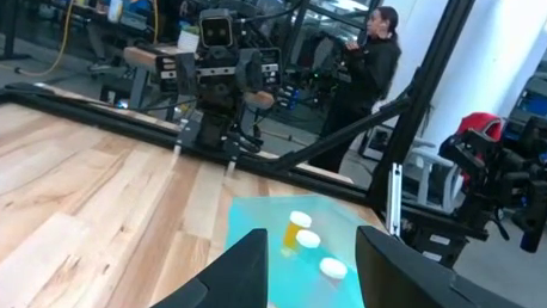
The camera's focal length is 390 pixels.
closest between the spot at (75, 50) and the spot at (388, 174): the spot at (388, 174)
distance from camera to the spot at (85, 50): 3.688 meters
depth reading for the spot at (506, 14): 3.741 meters
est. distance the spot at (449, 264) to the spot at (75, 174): 0.782 meters
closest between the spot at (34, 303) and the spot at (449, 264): the spot at (34, 303)
